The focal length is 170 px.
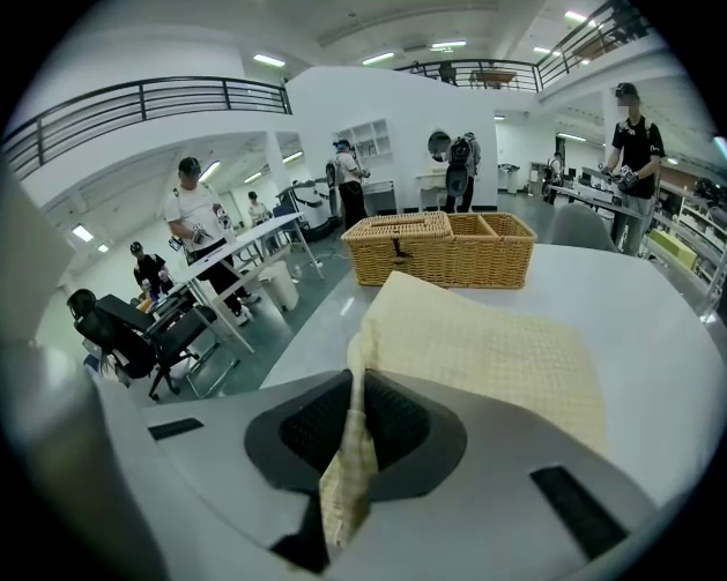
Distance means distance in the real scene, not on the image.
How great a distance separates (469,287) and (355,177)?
7.800 feet

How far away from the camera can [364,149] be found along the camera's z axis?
9.247 ft

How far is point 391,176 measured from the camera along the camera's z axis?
117.37 inches

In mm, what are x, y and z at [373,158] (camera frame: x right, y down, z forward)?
(204, -2553, 2880)

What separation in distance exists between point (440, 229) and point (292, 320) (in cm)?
148.4

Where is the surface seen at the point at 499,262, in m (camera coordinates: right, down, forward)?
(0.208, -0.041, 0.224)

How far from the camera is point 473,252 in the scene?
0.230 meters

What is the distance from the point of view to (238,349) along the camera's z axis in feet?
4.255

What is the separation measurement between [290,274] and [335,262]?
0.636 metres

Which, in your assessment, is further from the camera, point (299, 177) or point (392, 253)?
point (299, 177)

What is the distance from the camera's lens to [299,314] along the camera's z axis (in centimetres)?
152.1

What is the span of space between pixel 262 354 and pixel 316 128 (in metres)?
4.264

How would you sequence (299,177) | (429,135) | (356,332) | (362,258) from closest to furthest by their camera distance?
(356,332)
(362,258)
(429,135)
(299,177)

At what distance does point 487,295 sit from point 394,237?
6.87 inches

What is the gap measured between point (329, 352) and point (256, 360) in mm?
1312

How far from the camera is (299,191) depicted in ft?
8.877

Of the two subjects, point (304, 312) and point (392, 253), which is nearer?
point (392, 253)

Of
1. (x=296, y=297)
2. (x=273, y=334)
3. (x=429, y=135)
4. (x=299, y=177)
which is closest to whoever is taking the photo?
(x=273, y=334)

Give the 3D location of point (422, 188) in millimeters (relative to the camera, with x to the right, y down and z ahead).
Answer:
(1057, -1816, 2756)

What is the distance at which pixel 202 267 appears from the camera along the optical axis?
2.858ft

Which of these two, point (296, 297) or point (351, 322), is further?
point (296, 297)

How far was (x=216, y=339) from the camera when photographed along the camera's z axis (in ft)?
4.734

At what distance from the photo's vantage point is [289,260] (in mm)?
2661
